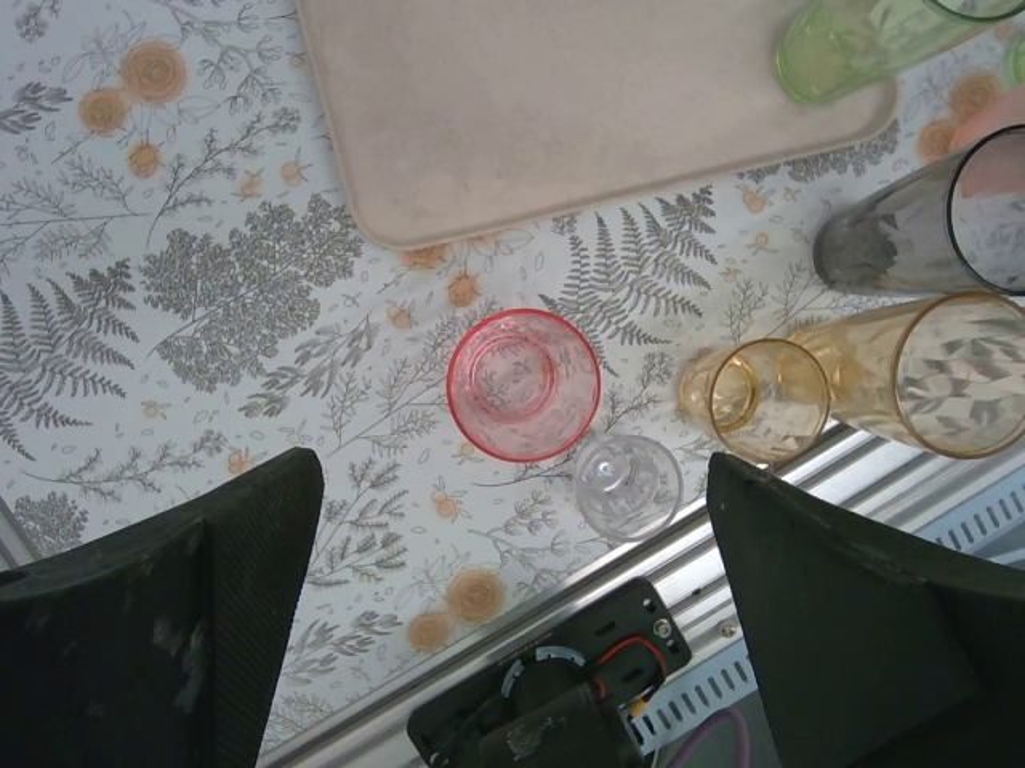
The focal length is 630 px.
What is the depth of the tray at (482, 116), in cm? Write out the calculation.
Physical span ≈ 38.3 cm
Edge pixels: (329, 124), (888, 124)
Span in pixels = 888 - 329 = 559 px
Depth = focal length × physical span / span in pixels = 630 × 38.3 / 559 = 43.2 cm
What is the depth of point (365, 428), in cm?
42.4
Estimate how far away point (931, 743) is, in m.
0.071
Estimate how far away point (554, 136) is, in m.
0.418
